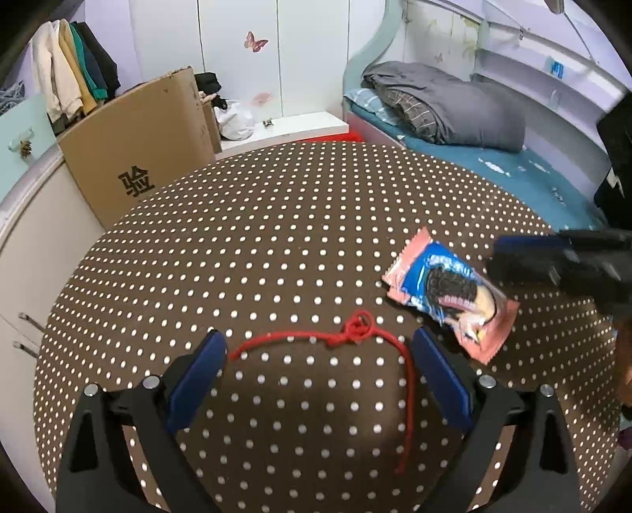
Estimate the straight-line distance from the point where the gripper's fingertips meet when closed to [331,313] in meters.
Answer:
0.011

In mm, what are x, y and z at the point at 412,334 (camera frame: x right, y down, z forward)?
(52, 39, 121)

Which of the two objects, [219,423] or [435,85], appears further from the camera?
[435,85]

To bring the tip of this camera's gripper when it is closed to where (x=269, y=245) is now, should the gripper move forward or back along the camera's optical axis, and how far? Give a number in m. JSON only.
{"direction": "forward", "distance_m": 0.033}

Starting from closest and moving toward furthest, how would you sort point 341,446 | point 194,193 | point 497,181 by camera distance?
1. point 341,446
2. point 194,193
3. point 497,181

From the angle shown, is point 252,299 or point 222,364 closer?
point 222,364

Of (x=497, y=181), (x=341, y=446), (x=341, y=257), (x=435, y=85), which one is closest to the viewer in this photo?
(x=341, y=446)

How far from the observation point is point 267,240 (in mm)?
167

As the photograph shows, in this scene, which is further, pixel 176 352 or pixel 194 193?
pixel 194 193

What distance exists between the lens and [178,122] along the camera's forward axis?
1.631 feet

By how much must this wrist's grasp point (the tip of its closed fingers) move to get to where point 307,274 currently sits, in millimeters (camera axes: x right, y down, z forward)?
(-6, -28, 17)

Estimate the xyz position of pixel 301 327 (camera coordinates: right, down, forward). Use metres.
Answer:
(-0.008, 0.034, 0.126)

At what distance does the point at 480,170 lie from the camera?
2.564 ft

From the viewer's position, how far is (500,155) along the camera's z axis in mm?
914

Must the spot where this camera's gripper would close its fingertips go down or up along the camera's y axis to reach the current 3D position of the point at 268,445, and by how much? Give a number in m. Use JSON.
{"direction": "down", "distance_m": 0.050}

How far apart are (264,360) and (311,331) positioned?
29 millimetres

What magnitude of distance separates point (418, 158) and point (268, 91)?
1.230 metres

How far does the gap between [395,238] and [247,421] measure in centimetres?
14.6

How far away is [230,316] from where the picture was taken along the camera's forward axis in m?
0.131

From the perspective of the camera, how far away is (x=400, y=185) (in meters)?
0.206

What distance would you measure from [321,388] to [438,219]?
15.3 cm

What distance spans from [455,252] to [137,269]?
24.3 cm

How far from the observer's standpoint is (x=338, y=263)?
153 millimetres

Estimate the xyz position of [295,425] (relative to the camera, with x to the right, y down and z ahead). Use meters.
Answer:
(-0.011, 0.076, 0.094)

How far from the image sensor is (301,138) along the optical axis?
3.505 ft

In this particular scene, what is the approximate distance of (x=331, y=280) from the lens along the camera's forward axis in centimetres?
14.5

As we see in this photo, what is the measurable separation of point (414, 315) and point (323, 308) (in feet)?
0.172
